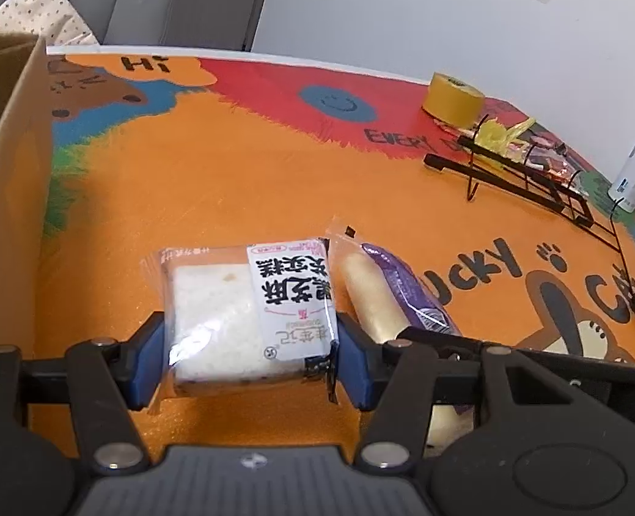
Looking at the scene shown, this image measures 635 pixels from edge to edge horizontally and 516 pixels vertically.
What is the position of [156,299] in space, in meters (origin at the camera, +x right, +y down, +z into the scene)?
(-0.084, 0.023, 0.228)

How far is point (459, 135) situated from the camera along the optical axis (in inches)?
22.33

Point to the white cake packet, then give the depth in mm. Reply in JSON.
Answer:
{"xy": [251, 307], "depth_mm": 143}

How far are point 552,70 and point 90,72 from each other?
2.887 feet

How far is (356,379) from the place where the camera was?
0.381 ft

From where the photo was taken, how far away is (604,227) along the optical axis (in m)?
0.524

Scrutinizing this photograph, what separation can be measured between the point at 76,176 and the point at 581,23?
0.947 m

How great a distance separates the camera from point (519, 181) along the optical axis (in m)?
0.521

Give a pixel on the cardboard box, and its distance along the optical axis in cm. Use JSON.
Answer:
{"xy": [0, 197], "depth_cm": 12.7}

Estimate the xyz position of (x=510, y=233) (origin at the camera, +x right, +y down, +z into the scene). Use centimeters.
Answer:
(18.8, -2.0, 41.5)

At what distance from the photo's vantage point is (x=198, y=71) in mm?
463

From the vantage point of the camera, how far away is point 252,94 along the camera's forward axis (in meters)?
0.456

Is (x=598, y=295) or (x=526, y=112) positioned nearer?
(x=598, y=295)

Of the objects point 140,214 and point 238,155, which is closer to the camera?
point 140,214

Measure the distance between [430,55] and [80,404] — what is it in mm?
1229

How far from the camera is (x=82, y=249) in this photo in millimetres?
233

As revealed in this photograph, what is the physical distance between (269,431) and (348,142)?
1.033ft

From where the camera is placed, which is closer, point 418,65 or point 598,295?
point 598,295

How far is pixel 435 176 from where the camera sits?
44.6cm
